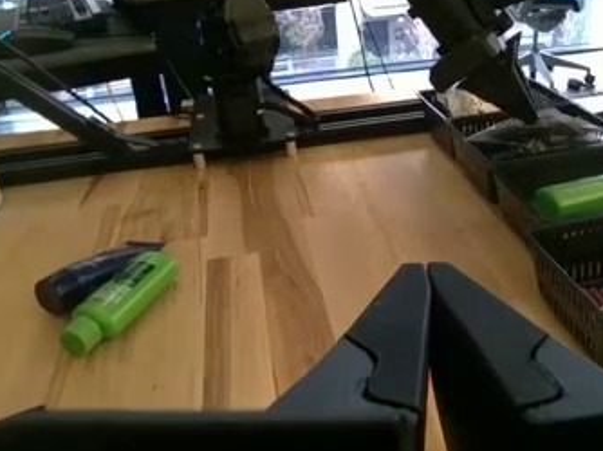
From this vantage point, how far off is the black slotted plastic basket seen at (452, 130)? Close to 63.0 cm.
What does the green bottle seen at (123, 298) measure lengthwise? Estimated 9.7 cm.
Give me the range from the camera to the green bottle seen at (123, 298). 41.7 cm from the camera.
